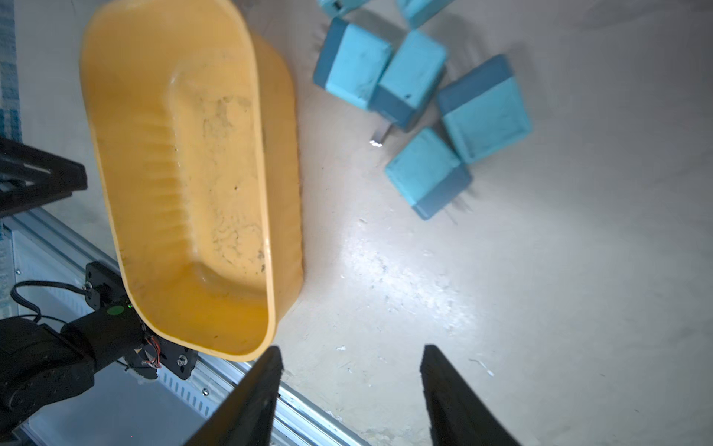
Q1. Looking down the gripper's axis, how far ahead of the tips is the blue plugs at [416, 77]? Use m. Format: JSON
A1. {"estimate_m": 0.096}

